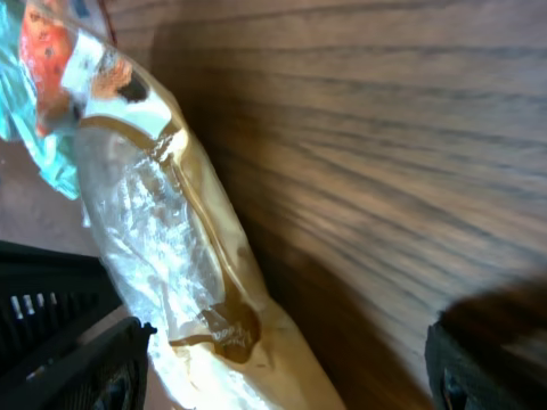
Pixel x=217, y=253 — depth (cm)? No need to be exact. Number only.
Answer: 12
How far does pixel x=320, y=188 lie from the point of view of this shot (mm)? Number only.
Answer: 108
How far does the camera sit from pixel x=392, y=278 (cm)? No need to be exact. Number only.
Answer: 10
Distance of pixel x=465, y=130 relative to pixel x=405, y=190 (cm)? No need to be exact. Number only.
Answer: 2
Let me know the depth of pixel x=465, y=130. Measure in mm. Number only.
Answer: 75
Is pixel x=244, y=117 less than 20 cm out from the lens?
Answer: Yes
